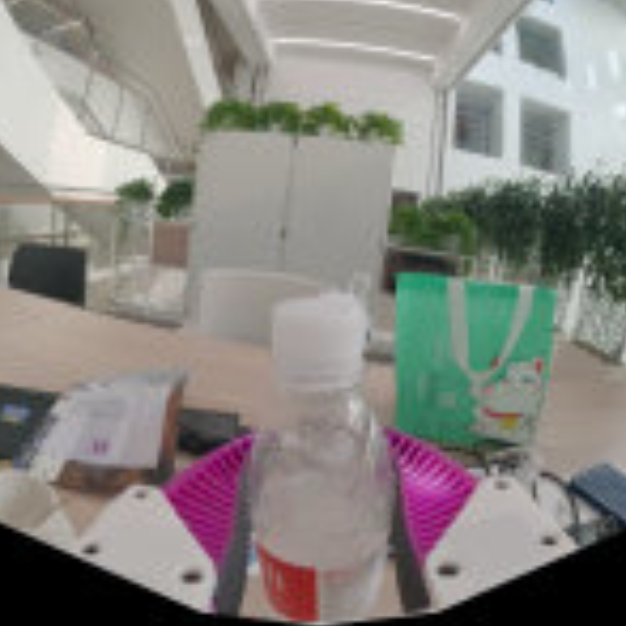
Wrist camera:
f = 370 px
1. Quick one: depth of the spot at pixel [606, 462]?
roughly 0.44 meters
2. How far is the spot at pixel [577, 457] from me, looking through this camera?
roughly 0.47 meters
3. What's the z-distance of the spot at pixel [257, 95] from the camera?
roughly 6.74 meters
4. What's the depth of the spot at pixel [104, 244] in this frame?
roughly 4.29 meters
